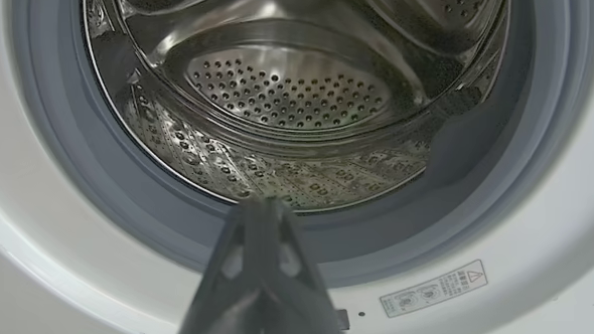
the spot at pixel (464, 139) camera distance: 373 mm
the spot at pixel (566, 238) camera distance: 349 mm
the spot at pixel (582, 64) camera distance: 288 mm
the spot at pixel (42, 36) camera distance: 298 mm
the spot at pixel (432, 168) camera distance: 401 mm
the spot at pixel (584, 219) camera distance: 340 mm
